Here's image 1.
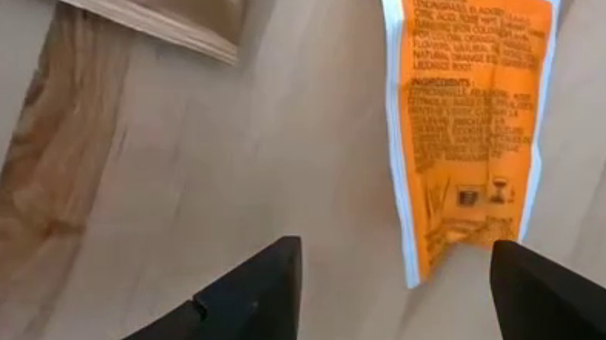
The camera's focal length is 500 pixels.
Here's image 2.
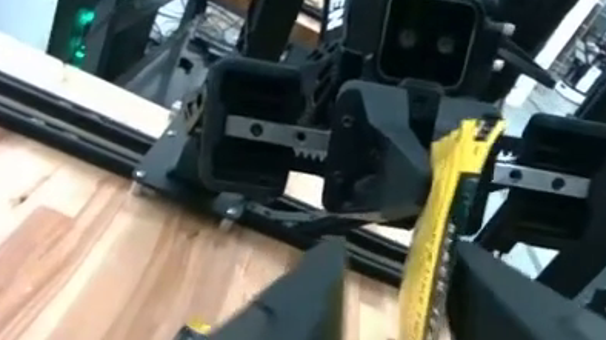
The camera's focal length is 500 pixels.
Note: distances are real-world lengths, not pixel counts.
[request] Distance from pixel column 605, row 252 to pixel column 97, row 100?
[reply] 96.8 inches
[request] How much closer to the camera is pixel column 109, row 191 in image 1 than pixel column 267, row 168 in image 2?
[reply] 6.0 inches
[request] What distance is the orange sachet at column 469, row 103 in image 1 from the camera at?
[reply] 4.7 inches
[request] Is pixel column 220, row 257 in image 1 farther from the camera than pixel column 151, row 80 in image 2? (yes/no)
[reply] no
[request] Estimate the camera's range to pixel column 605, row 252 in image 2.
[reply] 90.9 inches
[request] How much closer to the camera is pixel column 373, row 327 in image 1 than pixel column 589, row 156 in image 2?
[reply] 3.4 inches
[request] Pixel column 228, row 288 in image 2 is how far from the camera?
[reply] 20.6 inches
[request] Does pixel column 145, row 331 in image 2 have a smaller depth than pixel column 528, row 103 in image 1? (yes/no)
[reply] no
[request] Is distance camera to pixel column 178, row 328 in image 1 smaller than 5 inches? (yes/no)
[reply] yes
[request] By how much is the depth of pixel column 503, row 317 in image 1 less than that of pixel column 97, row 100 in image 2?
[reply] 23.0 inches
